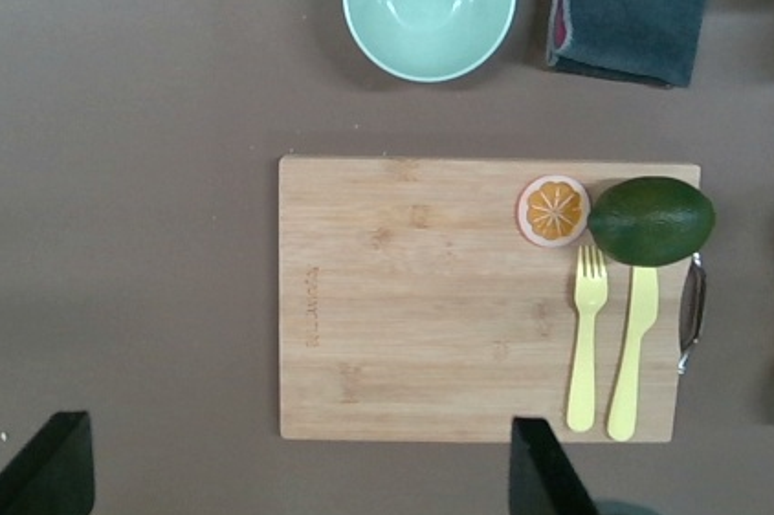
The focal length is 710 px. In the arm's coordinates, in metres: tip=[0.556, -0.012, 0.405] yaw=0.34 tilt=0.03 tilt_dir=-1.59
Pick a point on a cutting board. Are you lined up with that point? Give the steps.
Cutting board: at (430, 323)
Where the gripper would land: (342, 176)
Gap right in the picture ~ 0.069 m
Gap up in the picture ~ -0.123 m
Picture right, in the arm's axes = (cos(yaw), sin(yaw)) = (cos(0.34), sin(0.34)) = (0.943, 0.333)
Picture up, in the arm's axes = (-sin(yaw), cos(yaw)) = (-0.333, 0.943)
Move = gap right * picture right + gap up * picture up = 0.069 * (0.943, 0.333) + (-0.123) * (-0.333, 0.943) = (0.106, -0.093) m
New position = tip + move = (0.556, -0.012) + (0.106, -0.093) = (0.662, -0.105) m
Length of the move = sqrt(0.106**2 + (-0.093)**2) = 0.141 m
Lined up (within 0.02 m)? 0.141 >= 0.02, so no
